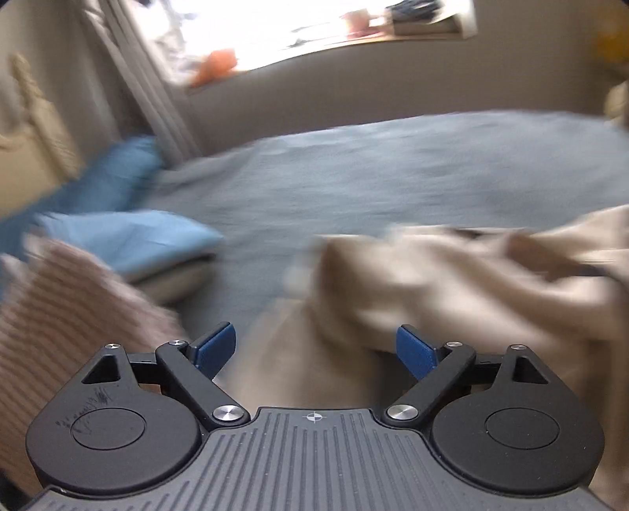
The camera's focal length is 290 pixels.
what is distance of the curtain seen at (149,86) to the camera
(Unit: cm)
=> 94.0
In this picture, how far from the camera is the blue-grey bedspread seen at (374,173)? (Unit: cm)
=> 44.7
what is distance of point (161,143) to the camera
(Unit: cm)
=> 103.0
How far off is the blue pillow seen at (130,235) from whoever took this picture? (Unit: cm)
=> 31.1
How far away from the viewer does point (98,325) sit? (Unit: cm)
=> 18.5
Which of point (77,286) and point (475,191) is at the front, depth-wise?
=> point (77,286)
